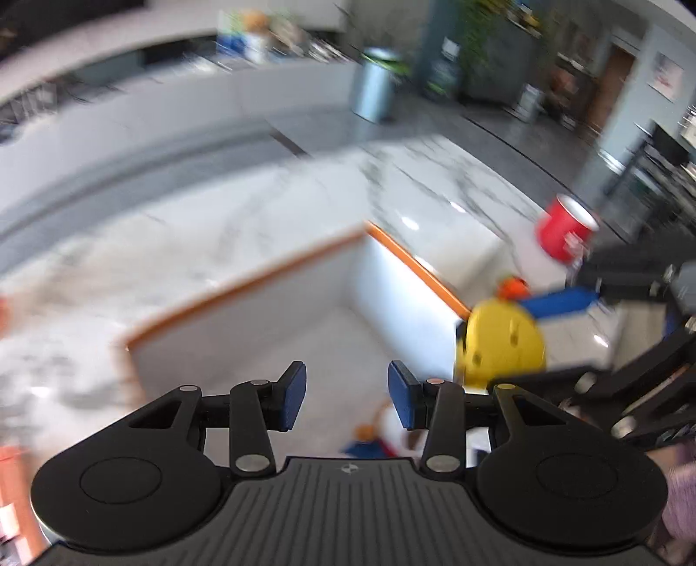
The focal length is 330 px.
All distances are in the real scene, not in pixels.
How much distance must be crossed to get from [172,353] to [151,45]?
1.74m

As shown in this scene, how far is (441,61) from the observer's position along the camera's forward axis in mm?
2048

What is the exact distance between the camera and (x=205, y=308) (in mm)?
196

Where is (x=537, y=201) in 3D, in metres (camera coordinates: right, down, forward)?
(1.030, -0.489, 1.517)

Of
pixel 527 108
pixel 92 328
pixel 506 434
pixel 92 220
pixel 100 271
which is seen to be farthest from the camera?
pixel 527 108

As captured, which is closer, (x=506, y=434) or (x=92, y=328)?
(x=506, y=434)

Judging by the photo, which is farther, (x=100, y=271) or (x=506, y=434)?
(x=100, y=271)

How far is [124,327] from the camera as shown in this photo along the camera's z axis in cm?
27.6

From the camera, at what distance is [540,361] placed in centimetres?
14.5

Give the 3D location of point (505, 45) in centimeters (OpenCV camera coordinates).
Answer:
(137.5, -216.0, 198.8)

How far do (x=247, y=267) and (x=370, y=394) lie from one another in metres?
0.19

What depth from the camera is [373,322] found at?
12.27 inches

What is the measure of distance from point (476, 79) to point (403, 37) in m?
0.78

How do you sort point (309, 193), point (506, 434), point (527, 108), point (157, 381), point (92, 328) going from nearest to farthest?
1. point (506, 434)
2. point (157, 381)
3. point (92, 328)
4. point (309, 193)
5. point (527, 108)

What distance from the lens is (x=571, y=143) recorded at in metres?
3.02

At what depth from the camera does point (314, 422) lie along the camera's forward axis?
0.852 feet

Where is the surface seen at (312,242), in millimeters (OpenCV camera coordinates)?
(-45, -60, 397)

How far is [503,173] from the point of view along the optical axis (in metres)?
1.64

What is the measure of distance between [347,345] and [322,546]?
10.78 inches

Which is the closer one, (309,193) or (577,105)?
(309,193)

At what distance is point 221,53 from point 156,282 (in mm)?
1654

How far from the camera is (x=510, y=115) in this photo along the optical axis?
2790 mm

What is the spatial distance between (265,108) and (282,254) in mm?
1494
